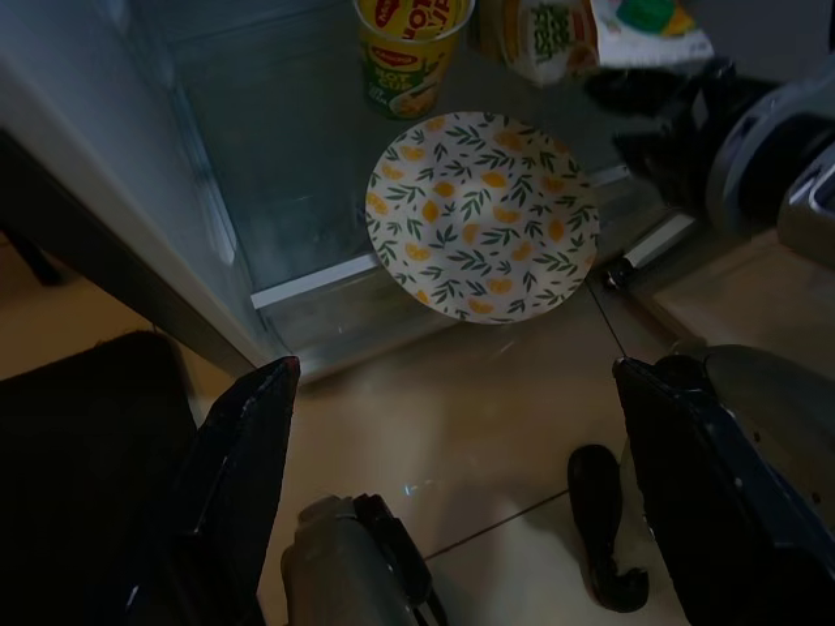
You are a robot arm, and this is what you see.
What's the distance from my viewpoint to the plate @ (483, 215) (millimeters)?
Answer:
329 mm
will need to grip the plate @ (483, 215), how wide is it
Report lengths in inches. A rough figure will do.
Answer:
6 in
